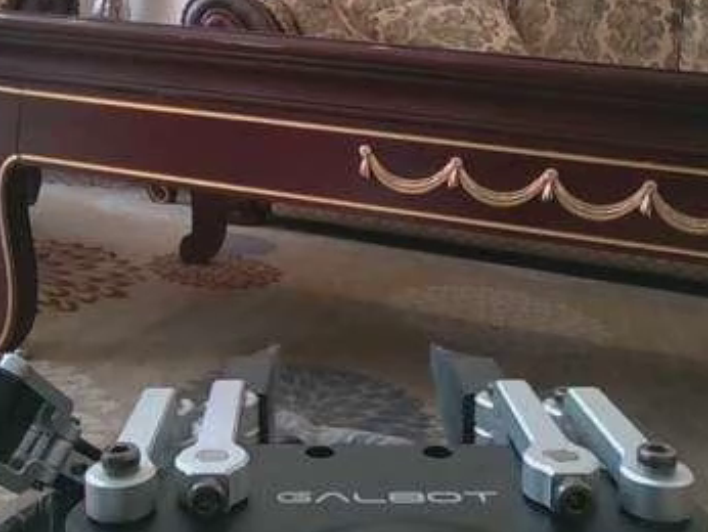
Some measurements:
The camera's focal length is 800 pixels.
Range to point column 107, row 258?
178.5 cm
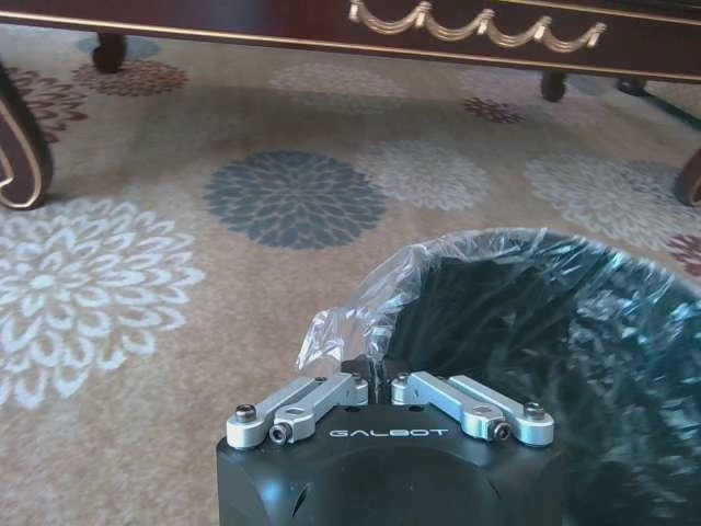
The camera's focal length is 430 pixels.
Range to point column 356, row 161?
106.1 cm
